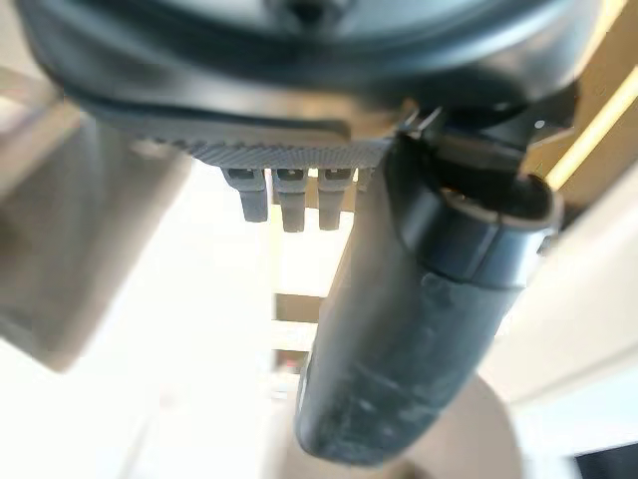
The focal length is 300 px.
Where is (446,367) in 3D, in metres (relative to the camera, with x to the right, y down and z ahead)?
(0.025, 0.026, 0.067)

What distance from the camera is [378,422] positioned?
3.15 inches

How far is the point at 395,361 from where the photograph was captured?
0.069 metres

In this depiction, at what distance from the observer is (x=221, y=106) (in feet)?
0.164

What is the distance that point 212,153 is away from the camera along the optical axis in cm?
7.7

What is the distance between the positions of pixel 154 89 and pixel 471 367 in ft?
0.267

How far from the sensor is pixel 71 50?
0.141ft

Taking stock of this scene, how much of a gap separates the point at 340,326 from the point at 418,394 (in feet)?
0.081

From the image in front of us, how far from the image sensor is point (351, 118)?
53mm

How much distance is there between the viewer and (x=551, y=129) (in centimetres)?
5.1

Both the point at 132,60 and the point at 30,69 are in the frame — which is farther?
the point at 30,69

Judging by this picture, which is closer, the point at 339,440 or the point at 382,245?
the point at 382,245

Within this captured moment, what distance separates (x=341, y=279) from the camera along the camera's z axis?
73 mm

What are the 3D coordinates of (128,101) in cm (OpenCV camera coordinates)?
(-3.4, -2.5, 4.9)

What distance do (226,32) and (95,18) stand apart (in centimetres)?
1.7

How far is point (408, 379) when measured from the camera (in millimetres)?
71

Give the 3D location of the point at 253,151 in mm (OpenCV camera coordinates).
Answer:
(-20, -26, 77)

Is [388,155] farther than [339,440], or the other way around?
[339,440]

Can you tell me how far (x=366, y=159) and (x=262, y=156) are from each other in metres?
0.028

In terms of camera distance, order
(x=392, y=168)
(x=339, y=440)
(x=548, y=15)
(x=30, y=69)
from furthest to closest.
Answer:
(x=30, y=69)
(x=339, y=440)
(x=392, y=168)
(x=548, y=15)

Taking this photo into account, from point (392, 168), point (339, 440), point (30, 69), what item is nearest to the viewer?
point (392, 168)
